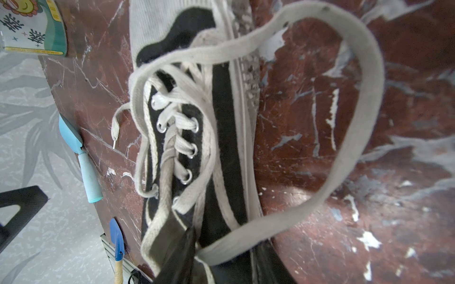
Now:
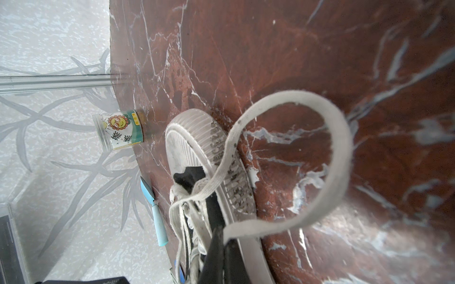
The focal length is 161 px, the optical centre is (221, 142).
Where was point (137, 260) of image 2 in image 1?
[50, 227]
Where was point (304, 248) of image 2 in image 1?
[332, 125]
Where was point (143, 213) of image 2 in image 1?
[62, 170]
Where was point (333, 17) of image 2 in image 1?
out of view
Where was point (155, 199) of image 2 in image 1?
[84, 146]
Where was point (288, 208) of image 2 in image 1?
[325, 73]
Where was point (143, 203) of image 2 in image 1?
[63, 156]
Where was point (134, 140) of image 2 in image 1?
[51, 47]
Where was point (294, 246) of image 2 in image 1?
[317, 128]
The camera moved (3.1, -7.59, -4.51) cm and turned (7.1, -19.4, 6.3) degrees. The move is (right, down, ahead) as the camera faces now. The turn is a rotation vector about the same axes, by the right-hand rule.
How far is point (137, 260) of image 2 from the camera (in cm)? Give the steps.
Same point in image 1: (50, 227)
Lens distortion: small, but non-square pixels can throw off triangulation
Estimated depth ≈ 58.0 cm
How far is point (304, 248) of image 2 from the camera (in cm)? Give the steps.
Same point in image 1: (332, 125)
Lens distortion: small, but non-square pixels can throw off triangulation
Estimated depth ≈ 11.1 cm
